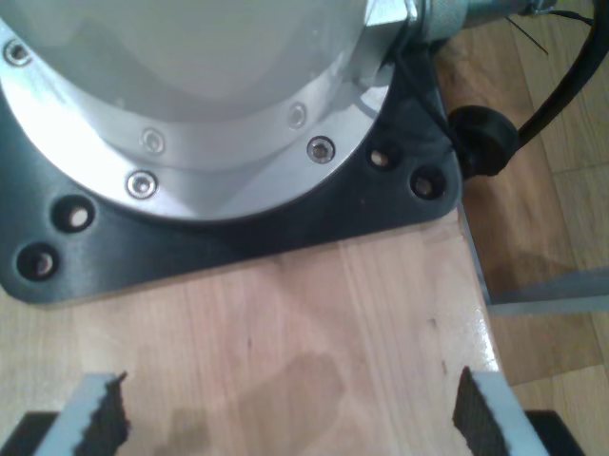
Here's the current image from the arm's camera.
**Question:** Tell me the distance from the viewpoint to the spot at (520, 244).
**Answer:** Around 109.4 cm

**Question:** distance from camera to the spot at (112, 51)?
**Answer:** Around 7.9 cm

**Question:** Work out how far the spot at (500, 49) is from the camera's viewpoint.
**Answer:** Around 115.4 cm

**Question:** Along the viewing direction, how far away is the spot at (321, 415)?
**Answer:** Around 18.2 cm

